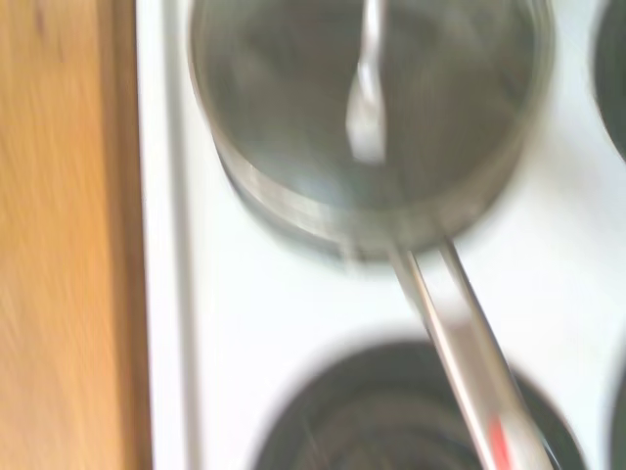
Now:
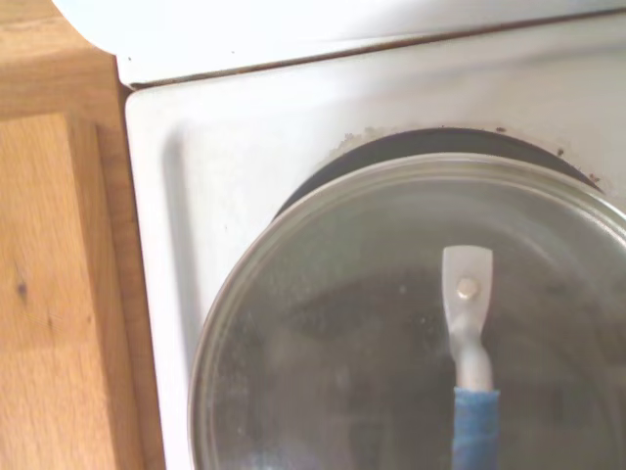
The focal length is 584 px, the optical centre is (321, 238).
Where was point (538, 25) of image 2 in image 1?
out of view
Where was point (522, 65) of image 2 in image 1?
out of view
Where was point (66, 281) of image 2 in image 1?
[93, 75]
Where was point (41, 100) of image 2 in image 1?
out of view
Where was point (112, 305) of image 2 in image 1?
[127, 104]
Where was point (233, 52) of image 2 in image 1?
out of view
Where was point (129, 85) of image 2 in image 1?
out of view
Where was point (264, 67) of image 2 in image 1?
out of view
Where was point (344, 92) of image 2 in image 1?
out of view
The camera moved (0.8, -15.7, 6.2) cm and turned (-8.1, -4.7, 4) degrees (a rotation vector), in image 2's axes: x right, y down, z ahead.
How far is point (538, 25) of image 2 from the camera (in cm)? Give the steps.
Same point in image 1: out of view, so can't triangulate
Depth ≈ 27.1 cm
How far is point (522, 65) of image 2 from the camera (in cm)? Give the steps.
Same point in image 1: out of view, so can't triangulate
Depth ≈ 27.2 cm
